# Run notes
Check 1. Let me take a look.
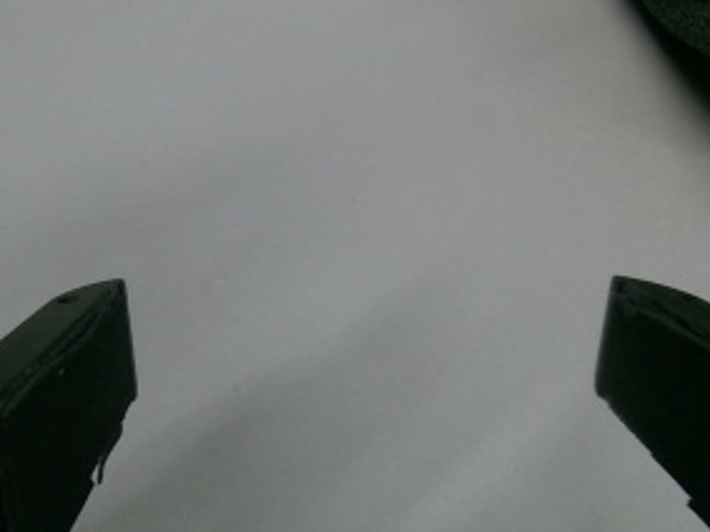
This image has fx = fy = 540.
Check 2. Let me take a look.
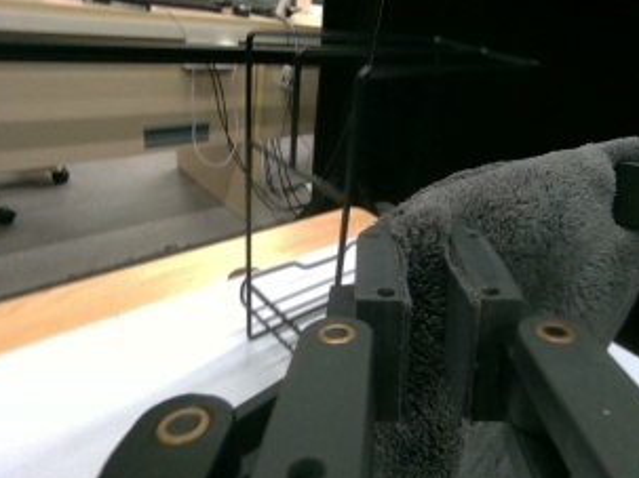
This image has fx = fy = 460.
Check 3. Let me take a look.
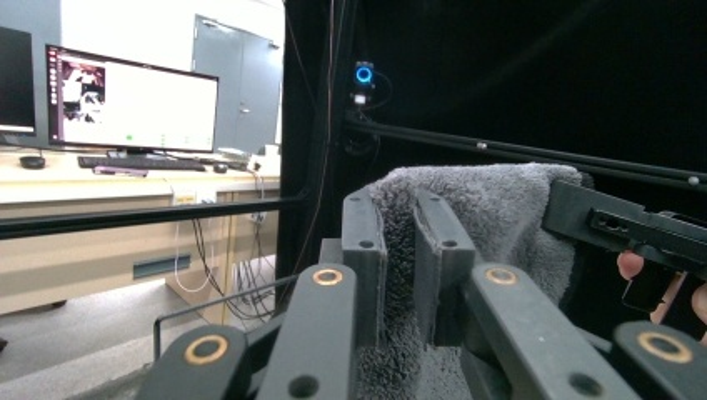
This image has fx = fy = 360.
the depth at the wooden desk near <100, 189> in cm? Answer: 116.3
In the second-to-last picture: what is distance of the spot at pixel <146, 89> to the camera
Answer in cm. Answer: 140.4
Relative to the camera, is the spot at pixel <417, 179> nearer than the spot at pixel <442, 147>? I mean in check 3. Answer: Yes.
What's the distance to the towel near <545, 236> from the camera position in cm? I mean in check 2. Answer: 13.2
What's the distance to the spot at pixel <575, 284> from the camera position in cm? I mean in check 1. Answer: 17.1
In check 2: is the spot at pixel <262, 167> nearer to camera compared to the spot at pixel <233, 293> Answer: No.
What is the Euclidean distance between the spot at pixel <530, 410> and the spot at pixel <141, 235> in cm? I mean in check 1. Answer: 11.6
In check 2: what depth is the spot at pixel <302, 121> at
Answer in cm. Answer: 179.7
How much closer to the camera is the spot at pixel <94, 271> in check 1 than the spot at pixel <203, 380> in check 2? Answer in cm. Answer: 23.7
